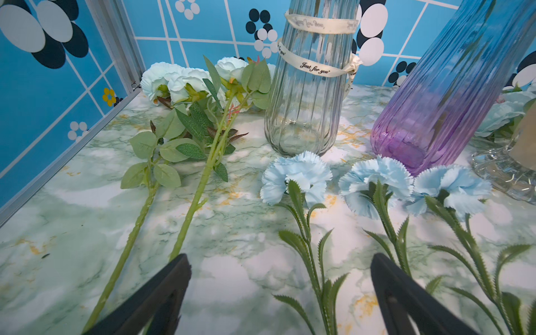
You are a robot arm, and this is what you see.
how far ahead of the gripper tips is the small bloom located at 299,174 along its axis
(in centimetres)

about 9 cm

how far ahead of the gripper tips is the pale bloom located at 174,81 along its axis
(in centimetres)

about 22 cm

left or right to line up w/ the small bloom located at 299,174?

right

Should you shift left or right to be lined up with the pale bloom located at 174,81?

left

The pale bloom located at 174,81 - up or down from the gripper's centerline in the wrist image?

up

